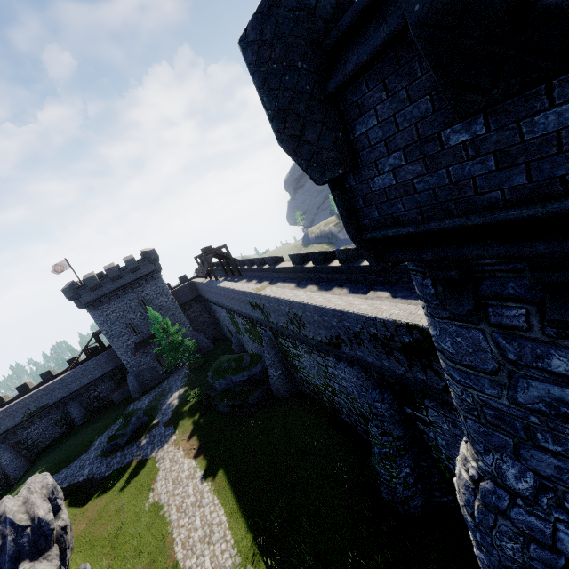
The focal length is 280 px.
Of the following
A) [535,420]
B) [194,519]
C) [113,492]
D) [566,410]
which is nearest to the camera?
[566,410]

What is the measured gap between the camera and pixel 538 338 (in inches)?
122

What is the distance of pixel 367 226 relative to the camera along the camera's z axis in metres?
3.68

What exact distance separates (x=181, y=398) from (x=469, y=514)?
107 ft

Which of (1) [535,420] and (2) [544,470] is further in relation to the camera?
(2) [544,470]

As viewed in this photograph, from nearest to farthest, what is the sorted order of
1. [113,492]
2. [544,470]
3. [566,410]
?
[566,410], [544,470], [113,492]

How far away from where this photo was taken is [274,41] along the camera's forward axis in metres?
3.05

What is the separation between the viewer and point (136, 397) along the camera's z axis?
127ft

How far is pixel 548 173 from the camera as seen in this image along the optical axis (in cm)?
201

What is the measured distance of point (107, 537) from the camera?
18.5m

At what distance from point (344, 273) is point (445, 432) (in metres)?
9.31

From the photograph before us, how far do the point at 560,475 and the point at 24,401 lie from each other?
51230 millimetres

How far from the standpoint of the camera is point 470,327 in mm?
3754

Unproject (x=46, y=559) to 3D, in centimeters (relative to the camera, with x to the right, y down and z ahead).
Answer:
(-1261, 1459, 1509)

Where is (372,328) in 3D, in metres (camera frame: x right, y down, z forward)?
(3.22, 1.60, 10.36)

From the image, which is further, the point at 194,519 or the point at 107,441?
the point at 107,441

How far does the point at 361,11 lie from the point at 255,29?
1185 millimetres

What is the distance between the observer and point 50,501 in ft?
57.1

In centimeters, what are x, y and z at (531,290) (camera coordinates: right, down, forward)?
(254, 6, 293)

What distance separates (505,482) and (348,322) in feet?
24.3

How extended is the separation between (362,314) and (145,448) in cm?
2698

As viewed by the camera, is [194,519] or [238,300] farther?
[238,300]

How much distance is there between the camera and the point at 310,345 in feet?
54.9
